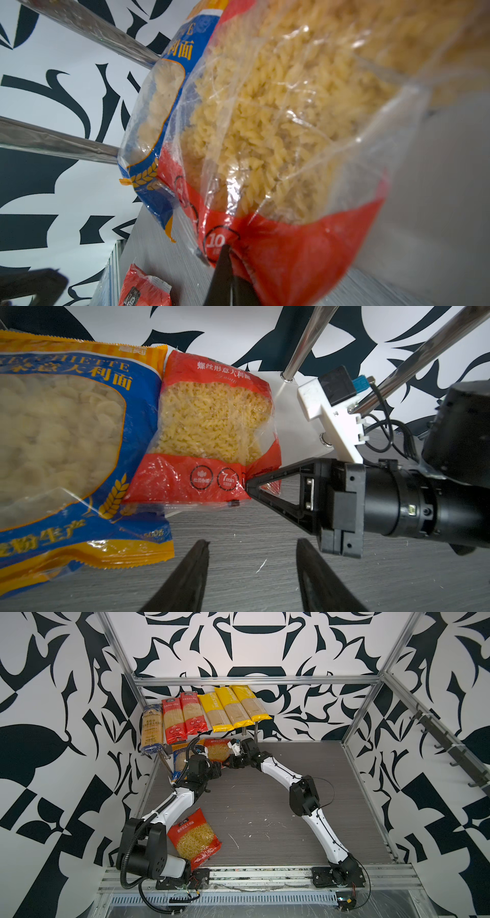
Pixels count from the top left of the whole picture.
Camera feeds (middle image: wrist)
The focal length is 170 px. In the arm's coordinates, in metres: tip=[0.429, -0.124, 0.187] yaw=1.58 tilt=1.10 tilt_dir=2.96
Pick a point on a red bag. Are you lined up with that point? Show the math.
Red bag: at (212, 420)
Spot straight below the gripper: (224, 559)
Gap right in the image ≈ -0.027 m
Gap up in the image ≈ 0.129 m
Image right, in the arm's axes = (cos(yaw), sin(yaw)) = (cos(1.58), sin(1.58)) = (-0.009, 1.000)
Image up, in the arm's axes = (-sin(yaw), cos(yaw)) = (-1.000, -0.009)
Move = gap right × image right + gap up × image up = -0.027 × (-0.009, 1.000) + 0.129 × (-1.000, -0.009) = (-0.129, -0.028) m
New position = tip + move = (0.429, -0.124) + (-0.129, -0.028) = (0.300, -0.152) m
Distance to move = √((-0.129)² + (-0.028)²) = 0.132 m
Lined up (within 0.02 m)? 0.132 ≥ 0.02, so no
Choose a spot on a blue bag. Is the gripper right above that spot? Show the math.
Blue bag: at (61, 433)
Spot straight below the gripper: (224, 559)
Gap right in the image ≈ -0.141 m
Gap up in the image ≈ 0.077 m
Image right, in the arm's axes = (cos(yaw), sin(yaw)) = (cos(1.58), sin(1.58)) = (-0.009, 1.000)
Image up, in the arm's axes = (-sin(yaw), cos(yaw)) = (-1.000, -0.009)
Move = gap right × image right + gap up × image up = -0.141 × (-0.009, 1.000) + 0.077 × (-1.000, -0.009) = (-0.076, -0.142) m
New position = tip + move = (0.429, -0.124) + (-0.076, -0.142) = (0.353, -0.266) m
Distance to move = √((-0.076)² + (-0.142)²) = 0.161 m
Lined up (within 0.02 m)? 0.161 ≥ 0.02, so no
